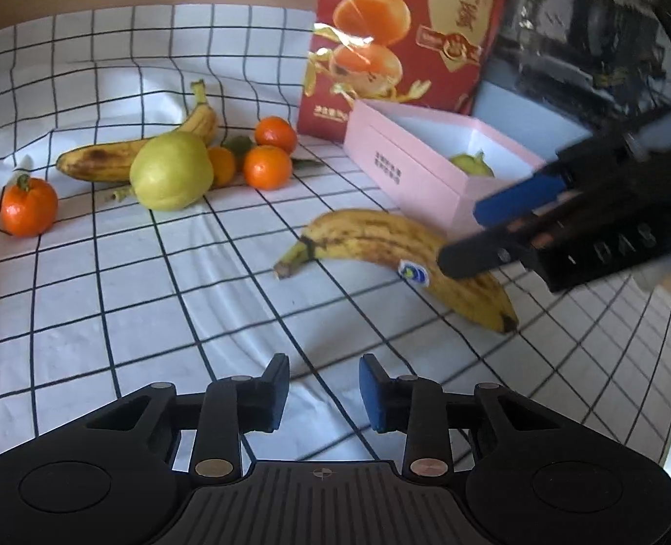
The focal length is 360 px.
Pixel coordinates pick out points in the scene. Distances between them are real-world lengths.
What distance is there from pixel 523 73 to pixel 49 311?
2.198ft

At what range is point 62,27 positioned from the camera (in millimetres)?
236

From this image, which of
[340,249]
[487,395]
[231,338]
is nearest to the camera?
[487,395]

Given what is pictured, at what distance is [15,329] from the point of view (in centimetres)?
15.1

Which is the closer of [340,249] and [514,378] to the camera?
[514,378]

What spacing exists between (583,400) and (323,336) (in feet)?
0.606

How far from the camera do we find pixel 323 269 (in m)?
0.248

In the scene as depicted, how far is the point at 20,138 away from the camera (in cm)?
23.4

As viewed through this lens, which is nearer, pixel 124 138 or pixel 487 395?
pixel 487 395

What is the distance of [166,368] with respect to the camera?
0.166 metres

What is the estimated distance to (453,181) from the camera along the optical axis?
0.266 metres

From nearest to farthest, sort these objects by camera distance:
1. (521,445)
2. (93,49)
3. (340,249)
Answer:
1. (521,445)
2. (340,249)
3. (93,49)

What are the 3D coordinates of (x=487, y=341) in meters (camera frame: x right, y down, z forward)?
(0.101, 0.045, 0.225)

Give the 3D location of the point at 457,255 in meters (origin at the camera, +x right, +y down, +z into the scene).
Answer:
(0.058, -0.008, 0.167)

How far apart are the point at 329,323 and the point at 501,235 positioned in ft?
0.365

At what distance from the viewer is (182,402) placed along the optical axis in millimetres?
86

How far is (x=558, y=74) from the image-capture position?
412 millimetres

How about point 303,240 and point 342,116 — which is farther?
point 342,116

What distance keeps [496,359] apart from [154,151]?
275 millimetres

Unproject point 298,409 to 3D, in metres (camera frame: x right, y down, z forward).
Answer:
(-0.017, 0.066, 0.166)

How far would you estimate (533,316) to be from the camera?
0.256 m

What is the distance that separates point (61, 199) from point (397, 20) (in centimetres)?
40.0

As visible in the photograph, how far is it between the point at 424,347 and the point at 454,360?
0.067 feet
